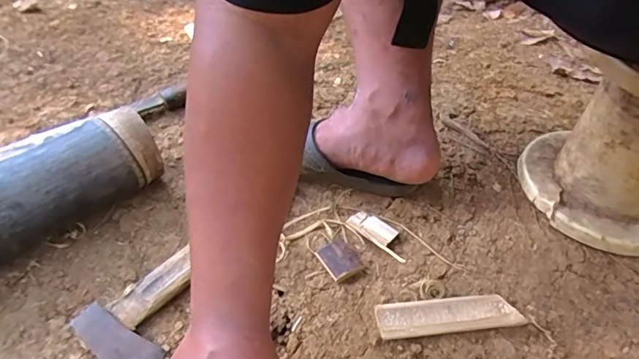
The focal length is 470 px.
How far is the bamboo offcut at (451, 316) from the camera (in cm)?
47.1
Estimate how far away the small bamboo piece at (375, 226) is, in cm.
54.6
